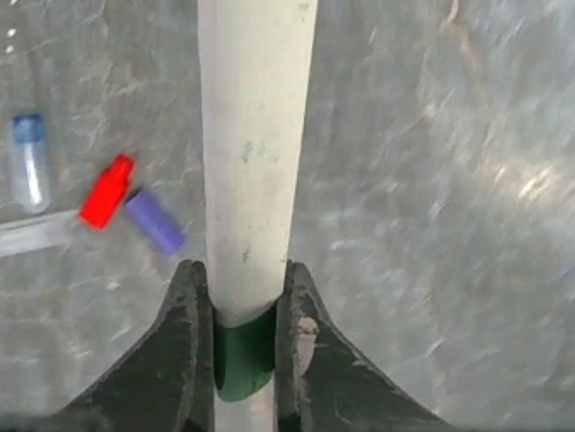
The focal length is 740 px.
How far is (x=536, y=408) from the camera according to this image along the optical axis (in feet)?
1.129

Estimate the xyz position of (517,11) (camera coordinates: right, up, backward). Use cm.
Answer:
(9.1, 8.1, -29.1)

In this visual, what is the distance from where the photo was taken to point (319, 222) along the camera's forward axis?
0.325 m

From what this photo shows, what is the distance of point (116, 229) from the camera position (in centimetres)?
33.4

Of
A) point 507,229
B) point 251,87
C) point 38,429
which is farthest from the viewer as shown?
point 507,229

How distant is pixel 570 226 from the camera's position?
12.45 inches

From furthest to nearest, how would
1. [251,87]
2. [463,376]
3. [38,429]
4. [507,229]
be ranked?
[463,376] → [507,229] → [251,87] → [38,429]

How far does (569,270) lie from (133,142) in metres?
0.196

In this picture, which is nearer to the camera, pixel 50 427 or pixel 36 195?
pixel 50 427

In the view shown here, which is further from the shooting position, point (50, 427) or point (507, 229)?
point (507, 229)

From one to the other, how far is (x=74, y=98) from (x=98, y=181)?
0.038m

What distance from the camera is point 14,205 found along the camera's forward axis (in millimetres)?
334

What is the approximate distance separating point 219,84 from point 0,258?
0.957 feet

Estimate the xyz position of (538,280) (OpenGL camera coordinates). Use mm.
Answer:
(108, -28, -325)

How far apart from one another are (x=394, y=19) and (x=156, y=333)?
8.78 inches

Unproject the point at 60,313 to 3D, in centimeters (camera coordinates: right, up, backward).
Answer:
(-10.8, -4.6, -34.9)

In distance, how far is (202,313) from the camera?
0.371ft

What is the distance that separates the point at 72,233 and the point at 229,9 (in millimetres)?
279

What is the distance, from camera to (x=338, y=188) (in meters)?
0.319

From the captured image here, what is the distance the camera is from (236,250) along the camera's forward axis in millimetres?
108

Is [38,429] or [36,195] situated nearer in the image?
[38,429]

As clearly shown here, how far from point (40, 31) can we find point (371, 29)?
14.0 centimetres

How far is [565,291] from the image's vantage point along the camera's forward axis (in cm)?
32.5
